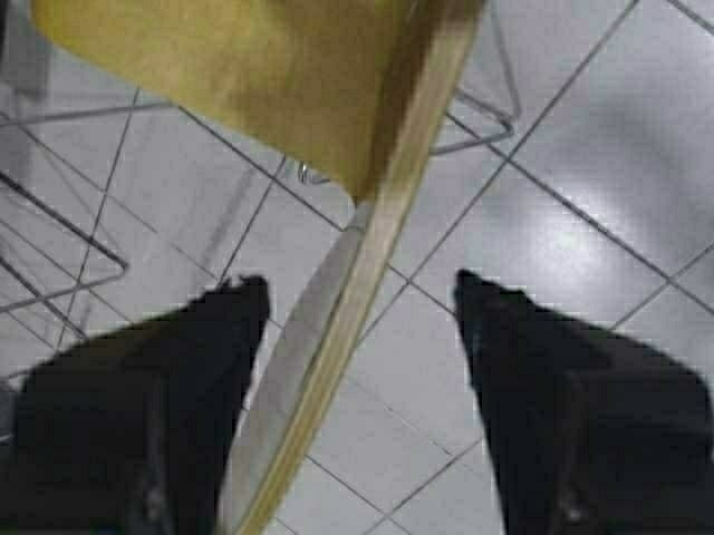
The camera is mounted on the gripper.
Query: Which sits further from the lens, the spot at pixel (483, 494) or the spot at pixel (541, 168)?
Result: Of the spot at pixel (541, 168) and the spot at pixel (483, 494), the one with the larger depth is the spot at pixel (483, 494).
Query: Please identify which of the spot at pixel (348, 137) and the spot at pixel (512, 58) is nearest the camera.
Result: Of the two, the spot at pixel (348, 137) and the spot at pixel (512, 58), the one nearest the camera is the spot at pixel (348, 137).
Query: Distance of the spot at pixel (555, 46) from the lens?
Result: The z-distance from the camera to the spot at pixel (555, 46) is 36.8 inches.
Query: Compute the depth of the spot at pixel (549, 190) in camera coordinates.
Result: The spot at pixel (549, 190) appears at a camera distance of 41.1 inches.
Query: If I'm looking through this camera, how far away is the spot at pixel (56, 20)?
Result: The distance from the camera to the spot at pixel (56, 20) comes out to 24.7 inches.
